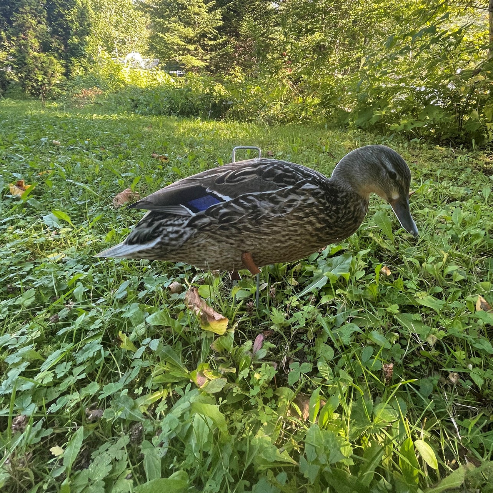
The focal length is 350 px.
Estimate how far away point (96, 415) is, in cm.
34.0
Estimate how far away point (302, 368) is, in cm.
39.0
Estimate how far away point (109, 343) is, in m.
0.420
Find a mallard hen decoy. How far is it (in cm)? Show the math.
Position in the image: (264, 209)
Opposite edges: (100, 254), (408, 180)
Size in pixels = √((408 − 100)² + (254 − 180)²) = 317 px
Actual size ≈ 40.5 cm
Depth = focal length × actual size ÷ size in pixels = 350 × 40.5 ÷ 317 = 44.7 cm
